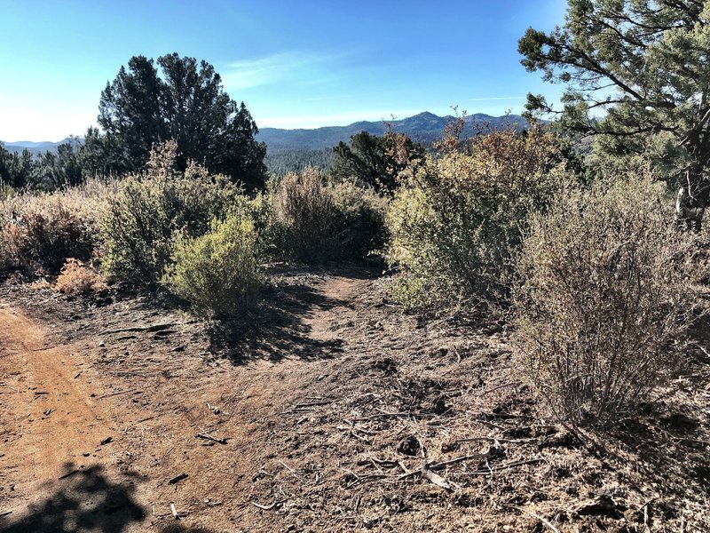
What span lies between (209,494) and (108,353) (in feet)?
9.79

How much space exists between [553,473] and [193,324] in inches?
186

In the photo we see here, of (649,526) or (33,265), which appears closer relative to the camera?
(649,526)

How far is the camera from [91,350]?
202 inches

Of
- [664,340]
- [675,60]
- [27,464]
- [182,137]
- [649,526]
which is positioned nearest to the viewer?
[649,526]

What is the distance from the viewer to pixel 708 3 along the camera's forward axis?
5633 mm

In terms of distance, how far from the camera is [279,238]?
10.4 m

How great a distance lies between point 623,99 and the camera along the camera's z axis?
7816 mm

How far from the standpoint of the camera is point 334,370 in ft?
13.5

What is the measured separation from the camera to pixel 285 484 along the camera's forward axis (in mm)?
2717

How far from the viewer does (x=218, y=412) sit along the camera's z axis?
3740 mm

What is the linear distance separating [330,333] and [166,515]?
10.1ft

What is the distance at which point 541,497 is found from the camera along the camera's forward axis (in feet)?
7.11

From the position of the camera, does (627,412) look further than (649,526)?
Yes

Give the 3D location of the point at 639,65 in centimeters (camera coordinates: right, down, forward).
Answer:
(501, -354, 770)

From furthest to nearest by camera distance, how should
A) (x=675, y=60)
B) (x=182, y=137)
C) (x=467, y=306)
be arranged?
(x=182, y=137) > (x=675, y=60) > (x=467, y=306)

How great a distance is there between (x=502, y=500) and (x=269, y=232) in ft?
27.6

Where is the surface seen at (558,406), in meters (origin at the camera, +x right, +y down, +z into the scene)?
(1.19, 0.81, 2.54)

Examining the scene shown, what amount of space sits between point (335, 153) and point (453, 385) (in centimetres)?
2353

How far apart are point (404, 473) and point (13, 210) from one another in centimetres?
1116

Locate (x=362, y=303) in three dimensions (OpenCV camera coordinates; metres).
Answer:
(0.12, 0.57, 6.77)

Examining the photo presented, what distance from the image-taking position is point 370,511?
2359mm

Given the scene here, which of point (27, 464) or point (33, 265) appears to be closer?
point (27, 464)
